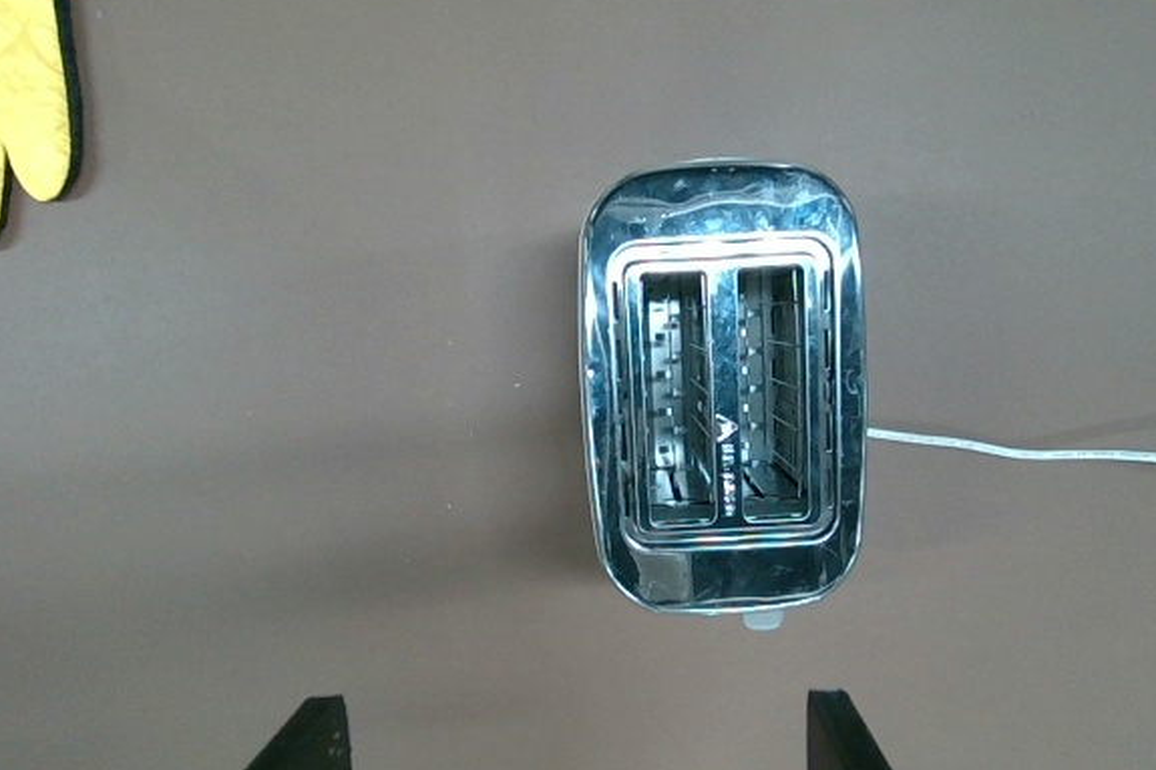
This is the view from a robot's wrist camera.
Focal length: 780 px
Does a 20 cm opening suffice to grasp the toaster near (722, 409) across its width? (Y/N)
Y
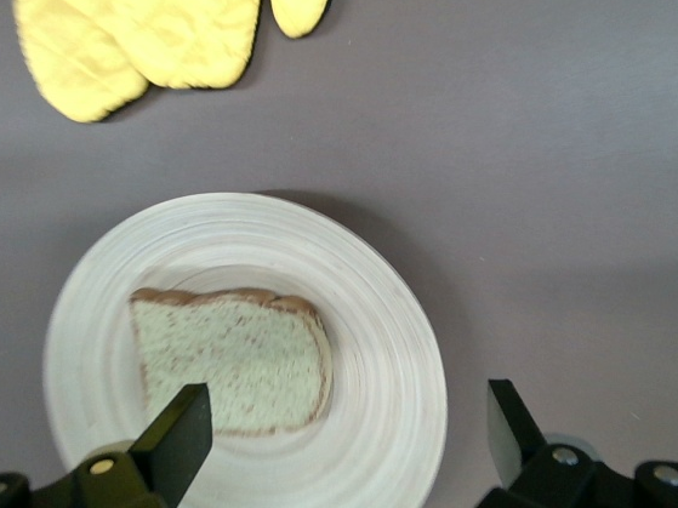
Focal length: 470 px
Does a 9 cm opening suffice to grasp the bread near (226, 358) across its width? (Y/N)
N
